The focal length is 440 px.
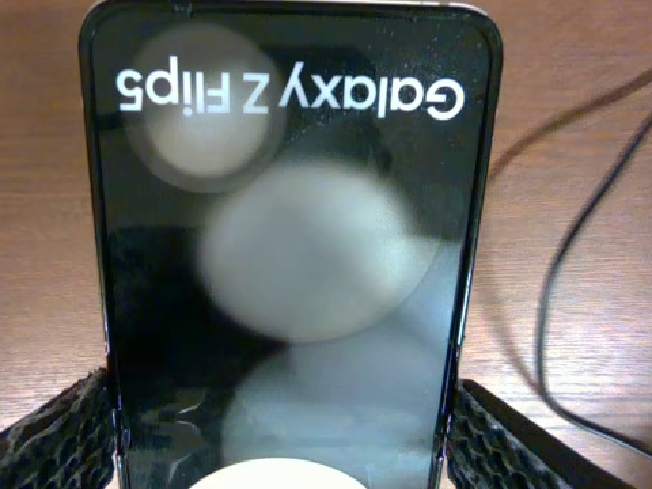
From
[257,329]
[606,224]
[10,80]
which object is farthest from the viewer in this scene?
[606,224]

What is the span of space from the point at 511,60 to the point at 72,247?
0.886ft

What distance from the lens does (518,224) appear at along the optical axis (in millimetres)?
261

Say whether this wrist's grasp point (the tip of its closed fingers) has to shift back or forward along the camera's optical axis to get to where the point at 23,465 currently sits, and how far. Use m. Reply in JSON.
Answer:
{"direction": "back", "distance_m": 0.037}

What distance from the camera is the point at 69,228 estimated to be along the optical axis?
0.25 meters

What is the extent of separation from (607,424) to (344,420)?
0.27m

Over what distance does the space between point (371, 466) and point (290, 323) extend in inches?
1.53

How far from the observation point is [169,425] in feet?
0.30

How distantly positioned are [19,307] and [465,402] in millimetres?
275

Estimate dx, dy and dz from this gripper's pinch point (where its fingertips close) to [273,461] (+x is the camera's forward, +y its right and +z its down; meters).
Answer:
(0.001, -0.003, 0.013)

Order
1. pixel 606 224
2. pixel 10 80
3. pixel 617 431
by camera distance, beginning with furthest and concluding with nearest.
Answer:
pixel 617 431
pixel 606 224
pixel 10 80

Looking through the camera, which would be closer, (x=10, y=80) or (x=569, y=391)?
(x=10, y=80)

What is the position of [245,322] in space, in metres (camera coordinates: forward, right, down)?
(0.088, -0.016, 0.016)

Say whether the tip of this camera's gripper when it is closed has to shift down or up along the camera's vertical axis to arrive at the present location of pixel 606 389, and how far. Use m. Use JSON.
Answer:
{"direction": "down", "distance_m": 0.055}

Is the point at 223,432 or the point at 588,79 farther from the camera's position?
the point at 588,79

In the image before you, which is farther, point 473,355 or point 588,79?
point 473,355

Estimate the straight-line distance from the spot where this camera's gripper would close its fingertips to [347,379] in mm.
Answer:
14

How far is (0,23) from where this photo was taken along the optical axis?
0.743 ft

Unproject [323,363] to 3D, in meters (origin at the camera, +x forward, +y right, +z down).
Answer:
(0.091, -0.001, 0.024)

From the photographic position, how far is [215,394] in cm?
9.1

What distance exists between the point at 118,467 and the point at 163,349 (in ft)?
0.10

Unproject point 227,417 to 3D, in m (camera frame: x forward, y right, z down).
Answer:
(0.092, -0.021, 0.037)

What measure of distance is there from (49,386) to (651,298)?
0.37 metres

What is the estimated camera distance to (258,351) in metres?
0.09

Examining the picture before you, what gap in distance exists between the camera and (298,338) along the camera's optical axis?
89mm

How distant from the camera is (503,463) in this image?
0.256ft

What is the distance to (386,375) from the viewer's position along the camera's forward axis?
9.3cm
